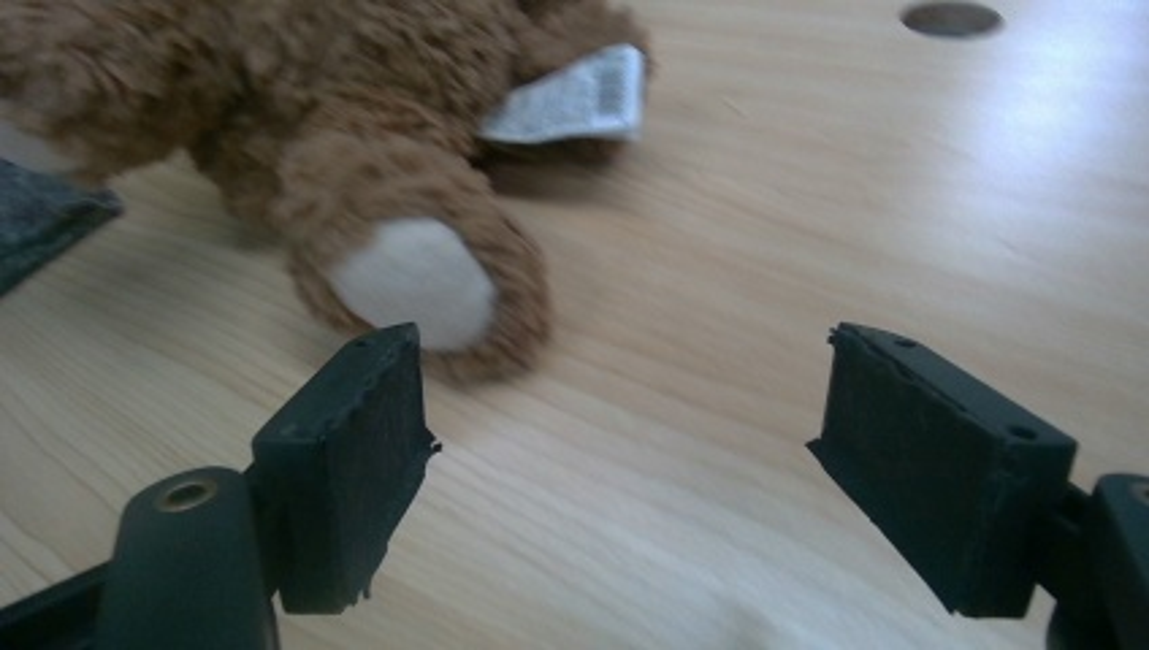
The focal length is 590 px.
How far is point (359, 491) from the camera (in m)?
0.071
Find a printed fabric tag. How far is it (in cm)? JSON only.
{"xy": [570, 96], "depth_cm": 23.8}
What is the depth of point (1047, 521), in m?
0.066
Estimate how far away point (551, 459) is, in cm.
17.6
